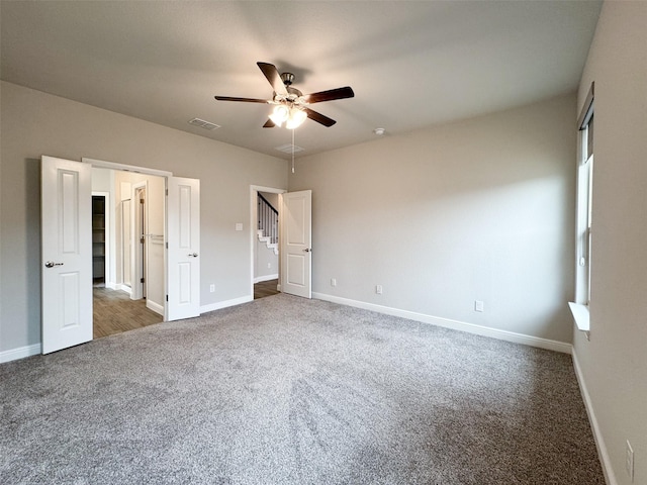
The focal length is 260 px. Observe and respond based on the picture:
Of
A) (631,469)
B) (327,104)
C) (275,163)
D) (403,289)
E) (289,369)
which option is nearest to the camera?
(631,469)

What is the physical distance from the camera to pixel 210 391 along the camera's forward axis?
215 centimetres

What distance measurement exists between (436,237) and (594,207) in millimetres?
1842

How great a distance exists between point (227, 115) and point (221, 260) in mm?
2306

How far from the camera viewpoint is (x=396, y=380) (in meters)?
2.33

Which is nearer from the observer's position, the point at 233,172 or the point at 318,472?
the point at 318,472

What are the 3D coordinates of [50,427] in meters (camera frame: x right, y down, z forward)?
(-1.81, 1.22, 1.75)

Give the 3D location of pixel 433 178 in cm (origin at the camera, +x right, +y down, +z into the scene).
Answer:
(154, -90, 371)

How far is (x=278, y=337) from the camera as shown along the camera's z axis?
3229 millimetres

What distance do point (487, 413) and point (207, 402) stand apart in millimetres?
2065

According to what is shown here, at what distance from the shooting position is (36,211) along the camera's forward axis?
2807 millimetres

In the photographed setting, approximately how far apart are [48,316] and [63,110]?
2.26 meters

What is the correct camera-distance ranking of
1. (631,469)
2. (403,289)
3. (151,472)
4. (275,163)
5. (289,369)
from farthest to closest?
(275,163), (403,289), (289,369), (151,472), (631,469)

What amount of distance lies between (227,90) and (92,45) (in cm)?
107

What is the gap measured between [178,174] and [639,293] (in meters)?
4.69

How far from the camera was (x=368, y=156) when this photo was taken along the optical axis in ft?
14.4

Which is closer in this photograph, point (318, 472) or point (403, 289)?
point (318, 472)

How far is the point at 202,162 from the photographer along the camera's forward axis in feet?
13.9

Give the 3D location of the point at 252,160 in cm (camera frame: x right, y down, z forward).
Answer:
(-132, -153, 491)

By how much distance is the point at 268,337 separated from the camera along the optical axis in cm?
323

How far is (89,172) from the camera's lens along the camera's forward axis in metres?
3.04

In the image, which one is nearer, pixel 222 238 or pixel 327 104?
pixel 327 104

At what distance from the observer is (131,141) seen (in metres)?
3.48
